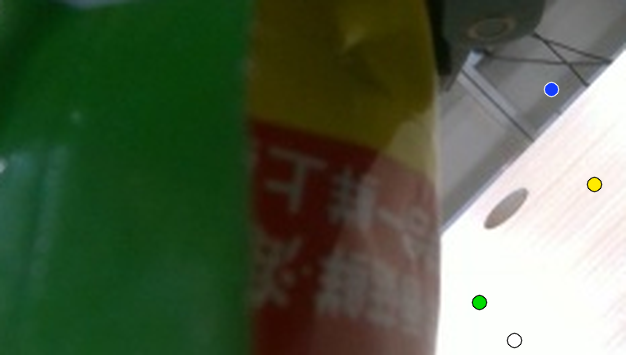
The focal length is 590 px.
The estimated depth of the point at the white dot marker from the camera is 38.5 cm.
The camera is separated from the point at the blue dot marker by 242.1 cm.
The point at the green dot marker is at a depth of 47.0 cm.
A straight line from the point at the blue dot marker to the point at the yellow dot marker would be 210.8 cm long.
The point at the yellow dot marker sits 48.5 cm from the camera.
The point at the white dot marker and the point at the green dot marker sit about 8.5 cm from each other.
